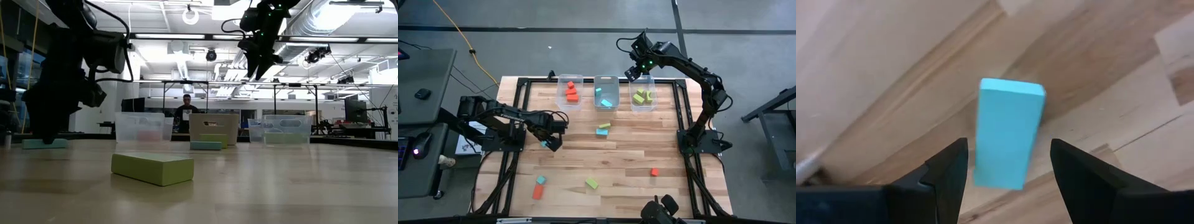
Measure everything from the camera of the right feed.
<question>Let's figure out how wide the light blue bar block at column 1007, row 134 is.
(1) 30 mm
(2) 44 mm</question>
<answer>1</answer>
<question>The light blue bar block at column 1007, row 134 — depth?
(1) 100 mm
(2) 357 mm
(3) 189 mm</question>
<answer>1</answer>
